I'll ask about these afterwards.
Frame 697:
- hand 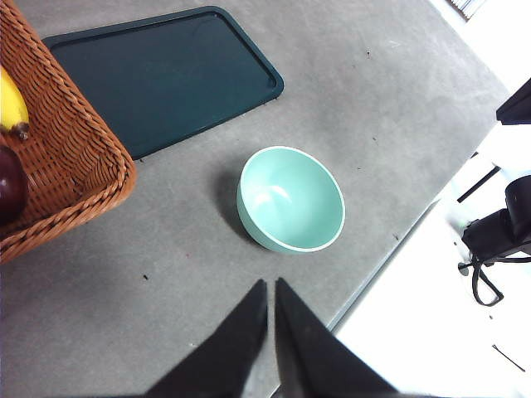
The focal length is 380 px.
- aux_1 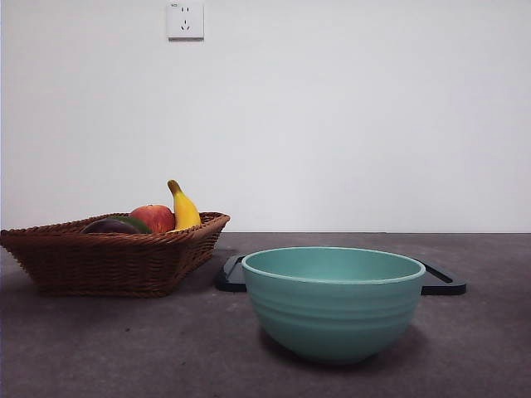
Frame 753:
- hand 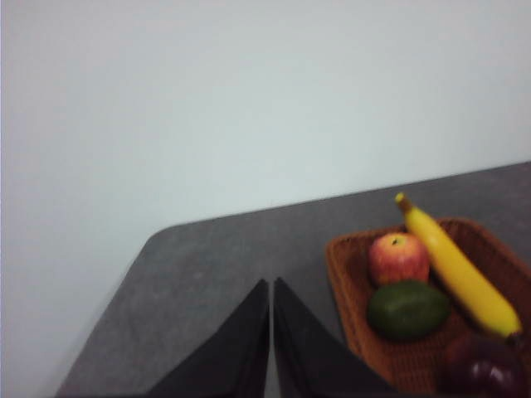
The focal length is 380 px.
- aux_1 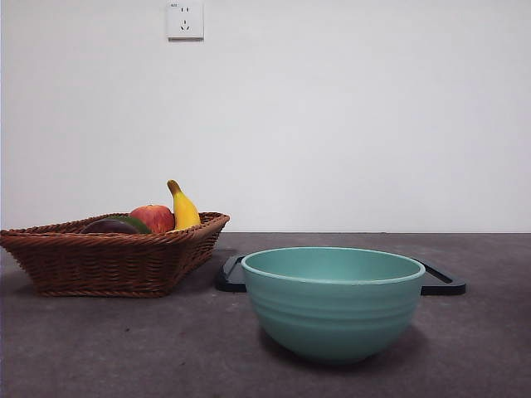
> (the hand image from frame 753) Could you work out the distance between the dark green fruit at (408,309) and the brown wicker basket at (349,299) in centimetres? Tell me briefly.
Best guess: 5.7cm.
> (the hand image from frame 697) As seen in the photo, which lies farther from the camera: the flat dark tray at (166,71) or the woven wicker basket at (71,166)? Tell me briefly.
My answer is the flat dark tray.
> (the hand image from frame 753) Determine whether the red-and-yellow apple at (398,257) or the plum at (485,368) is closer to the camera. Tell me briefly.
It's the plum.
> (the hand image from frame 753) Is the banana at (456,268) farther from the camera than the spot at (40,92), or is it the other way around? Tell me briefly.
The more distant is the spot at (40,92).
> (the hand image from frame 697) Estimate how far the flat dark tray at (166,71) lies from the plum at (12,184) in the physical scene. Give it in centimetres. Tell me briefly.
I get 23.8cm.
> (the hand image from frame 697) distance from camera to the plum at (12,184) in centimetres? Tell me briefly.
Looks like 27.5cm.
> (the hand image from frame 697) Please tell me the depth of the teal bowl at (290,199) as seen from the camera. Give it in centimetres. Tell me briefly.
Its depth is about 44.8cm.
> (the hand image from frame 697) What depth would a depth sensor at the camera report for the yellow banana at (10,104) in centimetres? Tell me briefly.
About 30.6cm.
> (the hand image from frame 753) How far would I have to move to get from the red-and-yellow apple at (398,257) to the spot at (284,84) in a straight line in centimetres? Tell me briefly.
Around 40.4cm, point to point.
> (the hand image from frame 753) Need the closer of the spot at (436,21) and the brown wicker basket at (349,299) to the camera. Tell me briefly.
The brown wicker basket at (349,299) is closest.
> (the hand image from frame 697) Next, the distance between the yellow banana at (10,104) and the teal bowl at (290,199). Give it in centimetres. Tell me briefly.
About 28.5cm.
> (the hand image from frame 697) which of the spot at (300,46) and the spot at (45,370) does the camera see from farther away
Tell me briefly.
I'd go with the spot at (300,46).
